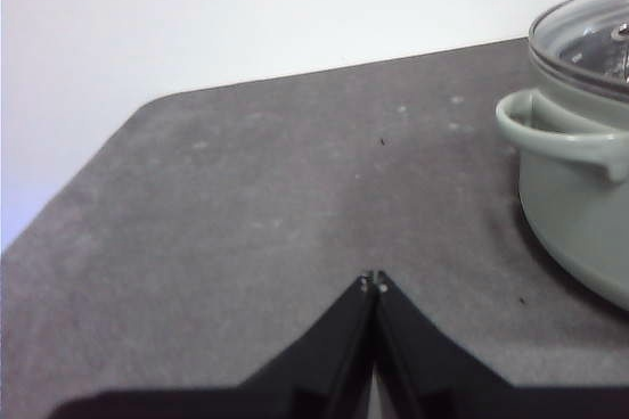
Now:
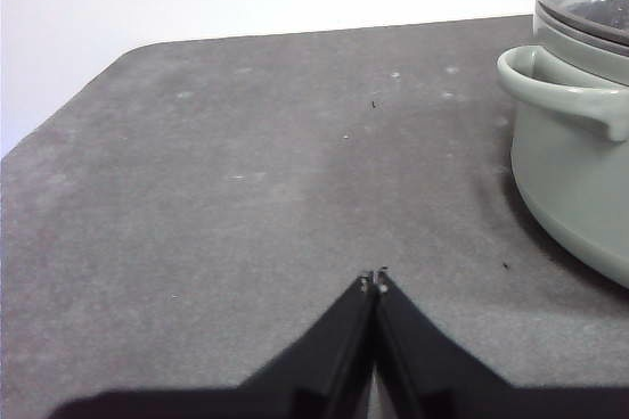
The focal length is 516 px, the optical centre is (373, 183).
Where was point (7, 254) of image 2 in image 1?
[41, 319]
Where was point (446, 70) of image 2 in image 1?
[450, 100]
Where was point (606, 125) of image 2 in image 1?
[605, 168]
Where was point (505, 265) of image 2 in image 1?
[521, 300]
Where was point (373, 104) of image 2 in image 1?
[382, 141]
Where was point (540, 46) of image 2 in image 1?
[537, 89]
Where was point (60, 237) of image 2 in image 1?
[91, 298]
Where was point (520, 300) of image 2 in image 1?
[538, 336]
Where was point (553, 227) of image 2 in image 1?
[565, 261]
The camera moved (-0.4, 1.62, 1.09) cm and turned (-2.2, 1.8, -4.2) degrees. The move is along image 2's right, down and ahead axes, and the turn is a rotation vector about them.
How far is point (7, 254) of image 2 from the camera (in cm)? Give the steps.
Match in image 1: (41, 319)
Lens distortion: small
Corrected for the turn = (41, 319) rotated by (2.2, -1.8, 4.2) degrees = (12, 275)
Shift in y = 275 − 254 = 21 px
Pixels from centre = 275 − 183 = 92 px
Depth = (focal length × move down − pixels from centre × move ahead) / shift = (516 × 1.62 − 92 × 1.09) / 21 = (835.92 − 100.28) / 21 = 735.64 / 21 = 35.0 cm
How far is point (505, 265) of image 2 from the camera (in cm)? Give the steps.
Match in image 1: (521, 300)
Lens distortion: small
Corrected for the turn = (521, 300) rotated by (2.2, -1.8, 4.2) degrees = (494, 288)
Shift in y = 288 − 265 = 23 px
Pixels from centre = 288 − 183 = 105 px
Depth = (focal length × move down − pixels from centre × move ahead) / shift = (516 × 1.62 − 105 × 1.09) / 23 = (835.92 − 114.45) / 23 = 721.47 / 23 = 31.4 cm
